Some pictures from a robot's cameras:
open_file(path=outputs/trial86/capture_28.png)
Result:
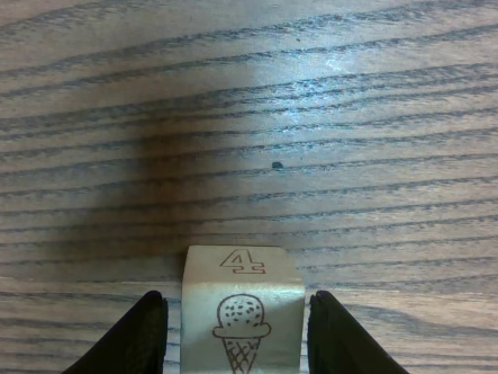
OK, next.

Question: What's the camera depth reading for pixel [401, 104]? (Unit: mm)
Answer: It's roughly 114 millimetres from the lens.

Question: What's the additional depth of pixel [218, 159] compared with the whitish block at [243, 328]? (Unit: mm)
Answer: The gap is 23 millimetres.

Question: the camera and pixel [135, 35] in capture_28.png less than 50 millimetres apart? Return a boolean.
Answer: false

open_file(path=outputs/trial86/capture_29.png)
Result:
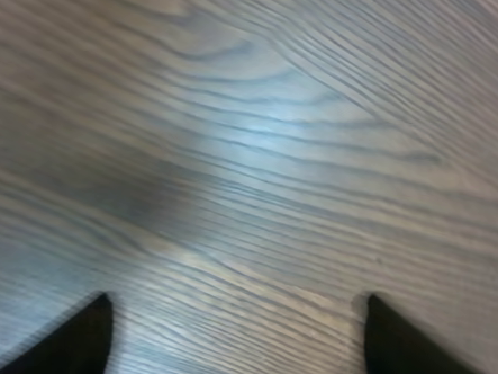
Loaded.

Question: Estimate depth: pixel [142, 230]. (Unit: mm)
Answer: I'd estimate 210 millimetres.

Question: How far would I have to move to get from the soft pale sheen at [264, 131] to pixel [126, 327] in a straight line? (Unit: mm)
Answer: I'd say 146 millimetres.

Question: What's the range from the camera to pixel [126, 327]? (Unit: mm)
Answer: Estimated at 221 millimetres.

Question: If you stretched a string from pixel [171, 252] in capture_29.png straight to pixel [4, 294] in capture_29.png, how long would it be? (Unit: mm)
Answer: The distance is about 96 millimetres.

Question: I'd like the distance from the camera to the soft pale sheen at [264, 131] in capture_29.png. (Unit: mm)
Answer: Somewhere near 215 millimetres.

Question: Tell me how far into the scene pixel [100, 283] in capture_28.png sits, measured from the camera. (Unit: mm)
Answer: About 115 millimetres from the camera.

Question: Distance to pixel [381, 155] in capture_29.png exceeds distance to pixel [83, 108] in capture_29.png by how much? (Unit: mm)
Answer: By about 47 millimetres.

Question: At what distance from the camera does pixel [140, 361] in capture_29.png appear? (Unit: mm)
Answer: Close to 229 millimetres.

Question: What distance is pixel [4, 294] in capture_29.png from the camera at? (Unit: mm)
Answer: It's 200 millimetres away.

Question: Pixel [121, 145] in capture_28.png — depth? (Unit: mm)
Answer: Close to 109 millimetres.

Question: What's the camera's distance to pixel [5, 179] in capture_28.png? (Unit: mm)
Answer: Roughly 107 millimetres.

